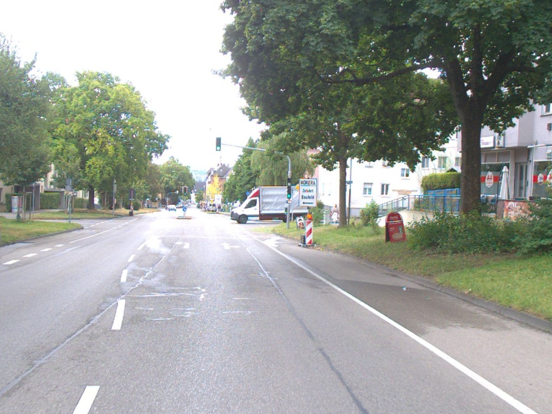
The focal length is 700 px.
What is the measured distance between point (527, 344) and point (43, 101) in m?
26.1

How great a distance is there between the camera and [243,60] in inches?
738

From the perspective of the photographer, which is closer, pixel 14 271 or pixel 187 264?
pixel 14 271

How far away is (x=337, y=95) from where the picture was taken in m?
27.2

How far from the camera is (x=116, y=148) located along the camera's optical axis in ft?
246

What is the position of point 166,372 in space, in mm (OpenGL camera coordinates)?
(-1071, -1534, -6778)

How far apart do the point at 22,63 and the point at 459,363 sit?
90.3 ft

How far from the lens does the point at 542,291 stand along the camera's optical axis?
11408 mm

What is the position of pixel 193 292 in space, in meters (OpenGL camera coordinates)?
(-1.61, -1.58, -13.56)

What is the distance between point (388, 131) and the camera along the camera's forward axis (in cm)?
2779

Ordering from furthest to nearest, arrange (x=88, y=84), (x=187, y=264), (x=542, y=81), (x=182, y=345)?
(x=88, y=84) > (x=187, y=264) > (x=542, y=81) > (x=182, y=345)

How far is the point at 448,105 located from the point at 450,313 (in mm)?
11671

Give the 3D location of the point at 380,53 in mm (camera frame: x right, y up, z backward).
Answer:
(3829, 5344, -25729)

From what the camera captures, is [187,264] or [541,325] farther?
[187,264]

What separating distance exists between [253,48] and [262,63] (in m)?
3.98

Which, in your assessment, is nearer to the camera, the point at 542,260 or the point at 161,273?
the point at 542,260

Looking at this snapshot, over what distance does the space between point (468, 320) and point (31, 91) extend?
2465cm

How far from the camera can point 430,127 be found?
26966 mm

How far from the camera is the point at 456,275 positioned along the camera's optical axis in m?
14.9

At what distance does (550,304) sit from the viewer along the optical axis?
10.3 m

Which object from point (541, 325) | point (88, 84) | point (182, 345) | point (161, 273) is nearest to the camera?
point (182, 345)

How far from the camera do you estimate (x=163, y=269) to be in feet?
61.7

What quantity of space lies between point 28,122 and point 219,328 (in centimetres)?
2142
